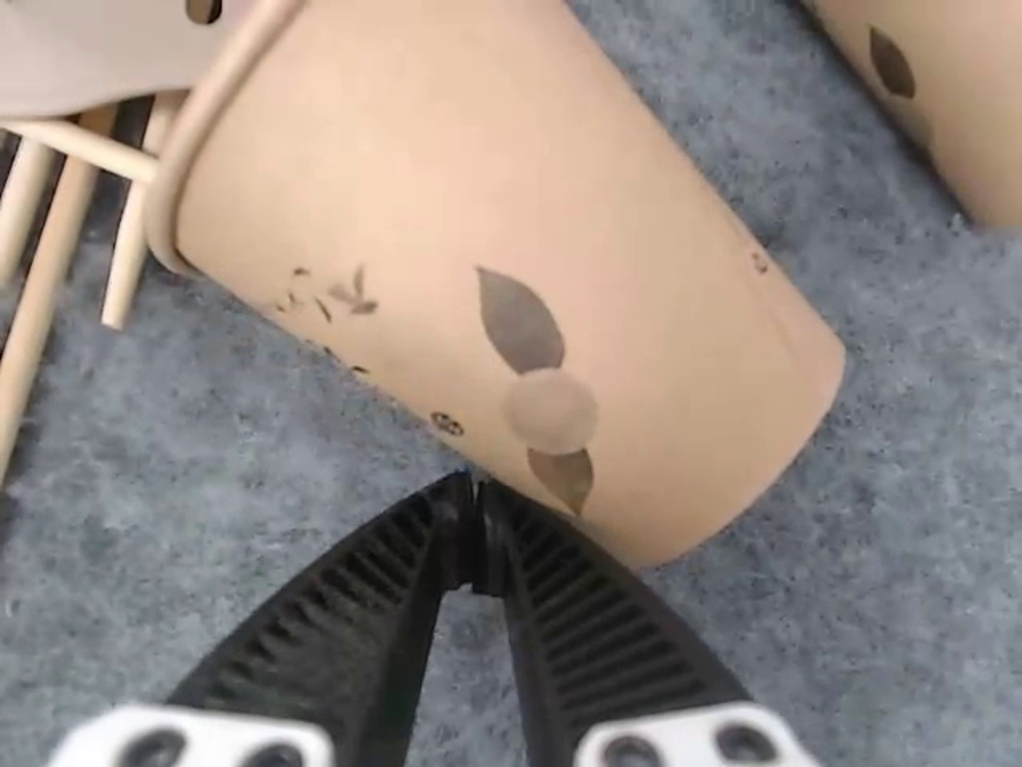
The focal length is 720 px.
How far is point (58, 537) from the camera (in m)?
0.134
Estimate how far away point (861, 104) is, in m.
0.170
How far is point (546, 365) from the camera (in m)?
0.102
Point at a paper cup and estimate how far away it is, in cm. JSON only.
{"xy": [494, 256], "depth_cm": 9.6}
